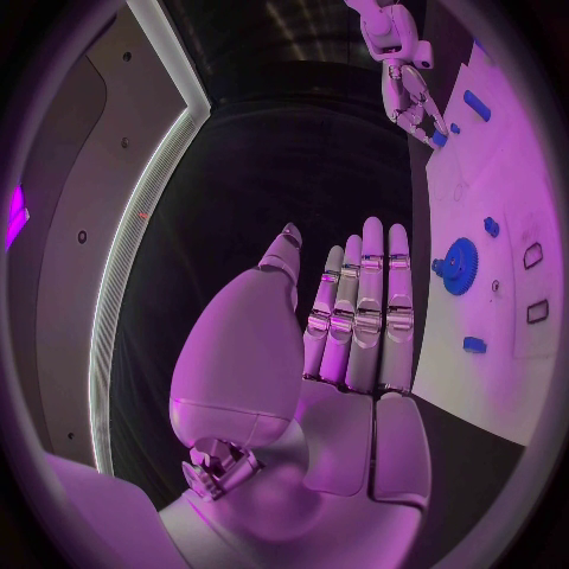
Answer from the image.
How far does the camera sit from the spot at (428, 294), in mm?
The camera is 206 millimetres from the spot at (428, 294).

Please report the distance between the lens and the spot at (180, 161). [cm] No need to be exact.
94 centimetres from the camera.

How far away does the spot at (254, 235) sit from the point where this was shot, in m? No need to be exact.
Roughly 0.60 metres.

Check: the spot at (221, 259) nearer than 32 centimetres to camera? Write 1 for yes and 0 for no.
0

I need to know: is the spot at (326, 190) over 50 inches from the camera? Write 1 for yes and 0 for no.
0

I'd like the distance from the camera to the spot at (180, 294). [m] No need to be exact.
Maybe 0.65 metres.

